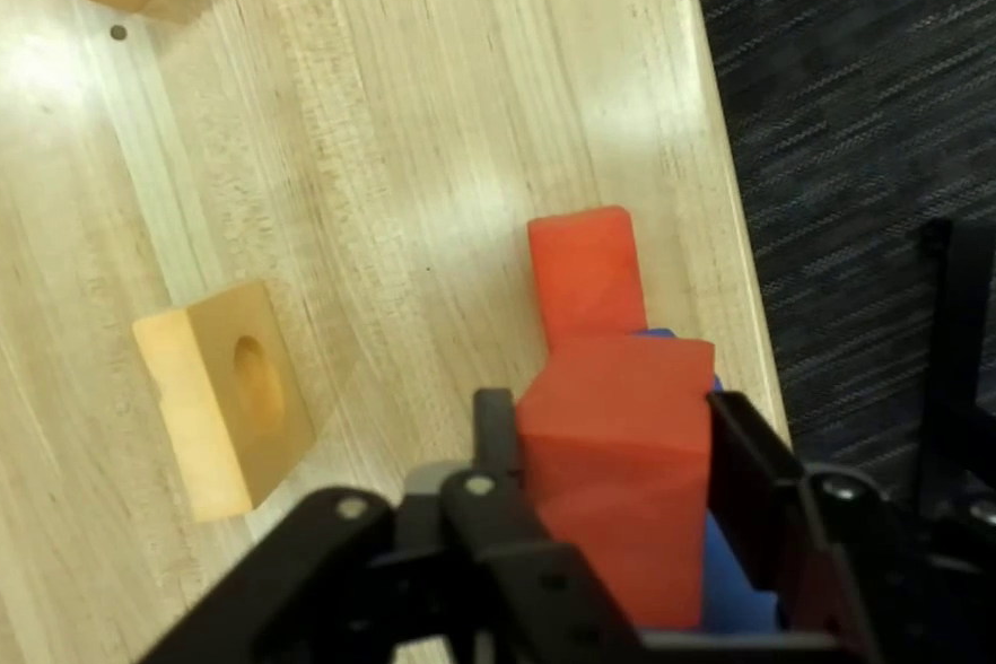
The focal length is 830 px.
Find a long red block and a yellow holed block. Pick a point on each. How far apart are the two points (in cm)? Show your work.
Long red block: at (584, 250), depth ≈ 29.0 cm
Yellow holed block: at (213, 346), depth ≈ 28.8 cm
Gap across the image ≈ 13.3 cm
Depth gap = 29.0 − 28.8 = 0.2 cm
Distance = √(gap across the image² + depth gap²) = √(13.3² + 0.2²) = 13.3 cm
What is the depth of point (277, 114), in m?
0.333
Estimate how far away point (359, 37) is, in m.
0.323
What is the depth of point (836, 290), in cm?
128.7
